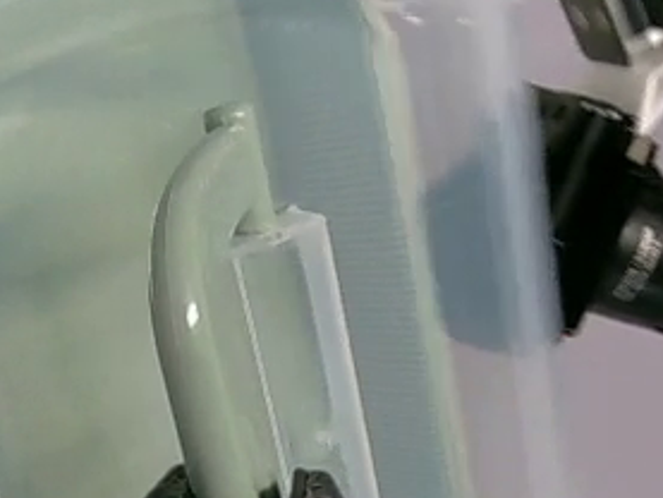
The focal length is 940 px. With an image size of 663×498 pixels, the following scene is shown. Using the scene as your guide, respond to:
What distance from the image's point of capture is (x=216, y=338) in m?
0.14

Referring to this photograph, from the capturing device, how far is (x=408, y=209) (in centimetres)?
35.3

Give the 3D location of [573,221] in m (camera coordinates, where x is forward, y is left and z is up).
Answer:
(0.353, -0.089, 0.009)

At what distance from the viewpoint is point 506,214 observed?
13.83 inches

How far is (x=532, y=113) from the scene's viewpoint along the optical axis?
0.35m

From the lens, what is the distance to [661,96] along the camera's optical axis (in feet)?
1.16

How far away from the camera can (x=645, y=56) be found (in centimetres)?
35.4

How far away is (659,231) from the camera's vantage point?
35.4 centimetres

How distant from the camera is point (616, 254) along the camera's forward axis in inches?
13.73

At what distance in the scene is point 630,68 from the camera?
1.165ft
